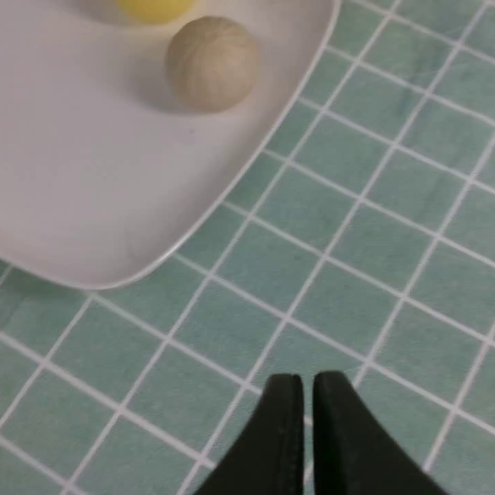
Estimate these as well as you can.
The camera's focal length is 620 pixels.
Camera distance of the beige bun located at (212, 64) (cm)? 33.8
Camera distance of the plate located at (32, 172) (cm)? 35.7
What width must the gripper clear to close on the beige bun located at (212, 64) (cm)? 5.5
